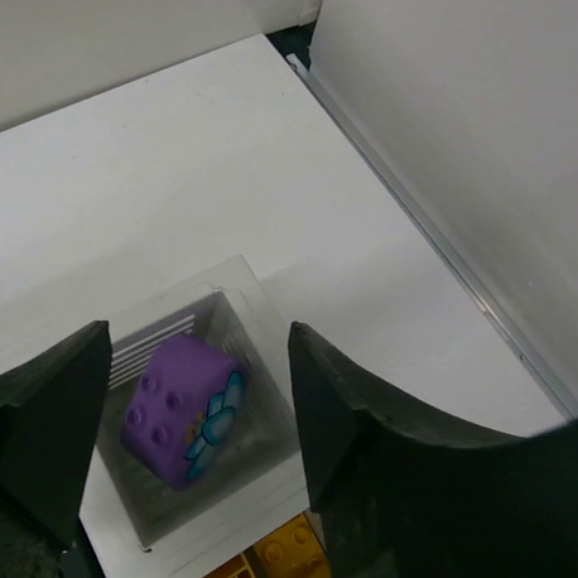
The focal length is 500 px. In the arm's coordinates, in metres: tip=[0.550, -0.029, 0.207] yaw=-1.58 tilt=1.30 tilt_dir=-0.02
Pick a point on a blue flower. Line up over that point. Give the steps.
Blue flower: pixel (210, 433)
Going straight down, the gripper lands at: (196, 383)
Offset right in the image ≈ 0.006 m
Offset up in the image ≈ -0.019 m
Image right, in the arm's axes = (cos(yaw), sin(yaw)) = (cos(-1.58), sin(-1.58)) = (-0.009, -1.000)
Image up, in the arm's axes = (-sin(yaw), cos(yaw)) = (1.000, -0.009)
Move = offset right * image right + offset up * image up = 0.006 * (-0.009, -1.000) + (-0.019) * (1.000, -0.009) = (-0.019, -0.006) m
Target = tip + move = (0.550, -0.029) + (-0.019, -0.006) = (0.531, -0.035) m
Length of the move = sqrt((-0.019)^2 + (-0.006)^2) = 0.01992 m
Lined up to begin with (within 0.02 m)? 0.01992 < 0.02, so yes
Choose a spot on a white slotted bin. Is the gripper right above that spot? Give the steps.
White slotted bin: pixel (148, 530)
Going straight down, the gripper lands at: (196, 383)
Offset right in the image ≈ -0.017 m
Offset up in the image ≈ -0.057 m
Image right, in the arm's axes = (cos(yaw), sin(yaw)) = (cos(-1.58), sin(-1.58)) = (-0.009, -1.000)
Image up, in the arm's axes = (-sin(yaw), cos(yaw)) = (1.000, -0.009)
Move = offset right * image right + offset up * image up = -0.017 * (-0.009, -1.000) + (-0.057) * (1.000, -0.009) = (-0.057, 0.018) m
Target = tip + move = (0.550, -0.029) + (-0.057, 0.018) = (0.493, -0.011) m
Length of the move = sqrt((-0.057)^2 + 0.018^2) = 0.060 m
Lined up (within 0.02 m)? 0.060 >= 0.02, so no
